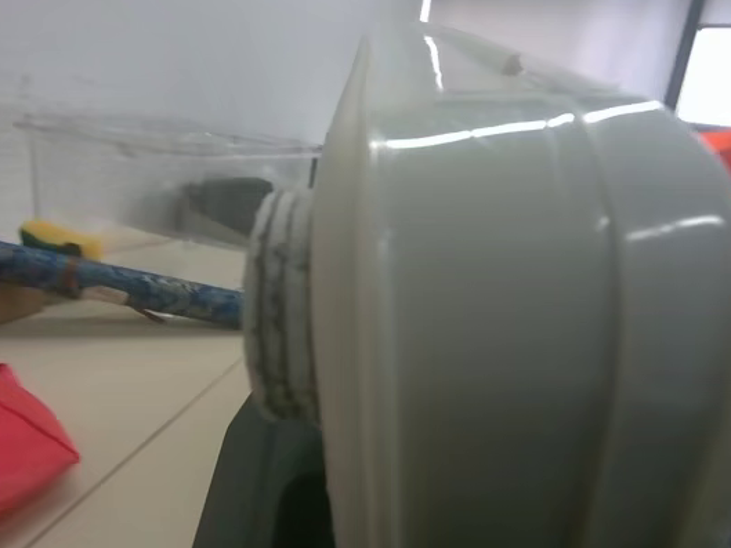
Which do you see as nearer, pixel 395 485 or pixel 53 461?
pixel 395 485

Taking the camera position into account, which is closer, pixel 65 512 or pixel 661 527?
pixel 661 527

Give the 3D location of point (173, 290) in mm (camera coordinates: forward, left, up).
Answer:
(500, 176, -15)

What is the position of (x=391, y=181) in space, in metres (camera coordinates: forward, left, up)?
(0.053, -0.003, 0.009)

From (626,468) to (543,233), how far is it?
0.02 m

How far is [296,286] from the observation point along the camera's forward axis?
56 mm

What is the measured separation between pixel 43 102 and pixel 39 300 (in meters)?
0.28

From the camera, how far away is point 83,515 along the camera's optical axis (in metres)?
0.28

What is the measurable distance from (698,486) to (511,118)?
43mm

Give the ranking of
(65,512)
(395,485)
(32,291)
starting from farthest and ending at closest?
(32,291)
(65,512)
(395,485)

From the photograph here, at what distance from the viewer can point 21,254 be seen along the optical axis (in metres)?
0.46

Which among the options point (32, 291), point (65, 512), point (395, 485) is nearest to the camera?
point (395, 485)

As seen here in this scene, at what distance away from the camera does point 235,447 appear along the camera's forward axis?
0.07 m

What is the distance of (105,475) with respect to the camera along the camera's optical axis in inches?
12.30

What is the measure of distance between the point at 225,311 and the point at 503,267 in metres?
0.48

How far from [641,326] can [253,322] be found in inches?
1.52

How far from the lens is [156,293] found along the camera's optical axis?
0.50m

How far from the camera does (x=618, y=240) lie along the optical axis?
52mm

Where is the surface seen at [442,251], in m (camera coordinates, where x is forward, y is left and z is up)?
(0.050, -0.007, 0.002)

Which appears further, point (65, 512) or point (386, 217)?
point (65, 512)

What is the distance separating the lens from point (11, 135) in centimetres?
61.3

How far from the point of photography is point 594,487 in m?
0.05

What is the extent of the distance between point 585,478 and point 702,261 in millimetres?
23
